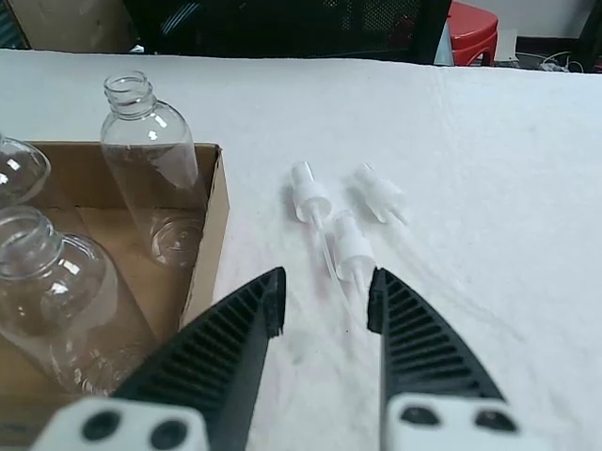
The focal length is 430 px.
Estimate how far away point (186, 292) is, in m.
0.25
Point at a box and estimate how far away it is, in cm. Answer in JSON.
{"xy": [172, 296], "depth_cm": 24.7}
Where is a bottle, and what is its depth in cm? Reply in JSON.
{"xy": [149, 154], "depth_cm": 19.7}
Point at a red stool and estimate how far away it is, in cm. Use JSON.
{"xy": [473, 25], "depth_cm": 94.2}
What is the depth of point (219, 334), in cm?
10.0
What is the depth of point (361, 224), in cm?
28.7
